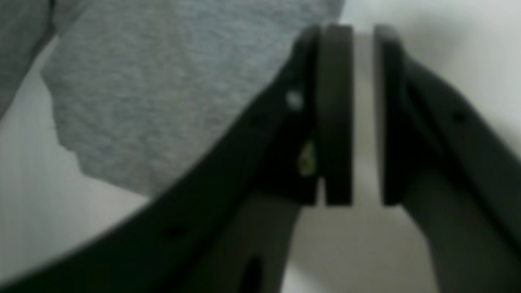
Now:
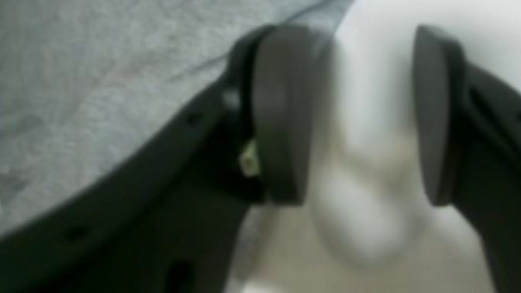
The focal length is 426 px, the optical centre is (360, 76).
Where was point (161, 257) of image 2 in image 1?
on the gripper
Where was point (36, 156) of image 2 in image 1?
out of view
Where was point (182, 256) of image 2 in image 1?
on the gripper
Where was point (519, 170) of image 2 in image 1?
on the gripper
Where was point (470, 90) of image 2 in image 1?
on the gripper
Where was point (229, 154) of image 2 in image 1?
on the gripper
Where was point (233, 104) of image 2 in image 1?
on the gripper
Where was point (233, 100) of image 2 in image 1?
on the gripper
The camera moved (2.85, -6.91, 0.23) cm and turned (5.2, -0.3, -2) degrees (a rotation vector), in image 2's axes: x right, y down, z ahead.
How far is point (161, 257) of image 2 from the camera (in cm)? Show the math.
Match in image 1: it moves with the camera, so can't triangulate
Depth ~ 6.4 cm
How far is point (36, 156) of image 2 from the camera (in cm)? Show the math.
Match in image 1: out of view, so can't triangulate
Depth ~ 19.9 cm
